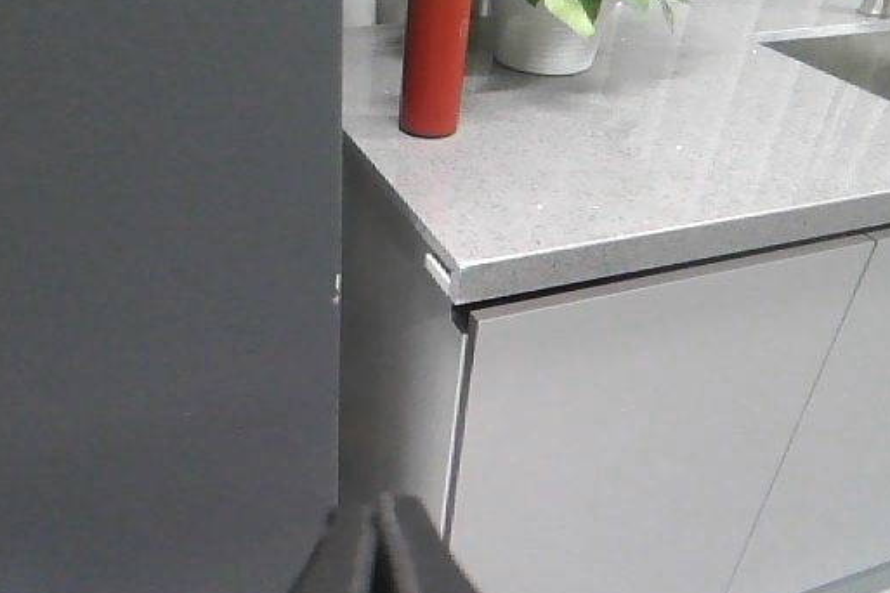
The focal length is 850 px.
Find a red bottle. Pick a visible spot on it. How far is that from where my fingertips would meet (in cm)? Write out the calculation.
Where the fingertips would meet: at (383, 554), depth ≈ 11.7 cm
Red bottle: at (436, 28), depth ≈ 84.2 cm
Ahead = object depth − fingertip depth = 84.2 − 11.7 = 72.5 cm
Right of the fingertips ≈ 5.7 cm
Down from the fingertips ≈ -32.3 cm
Straight-line distance = √(ahead² + right² + down²) = √(72.5² + 5.7² + (-32.3)²) = 79.6 cm
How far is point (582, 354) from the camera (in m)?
0.832
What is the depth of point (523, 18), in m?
1.057
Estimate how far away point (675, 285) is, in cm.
82.4
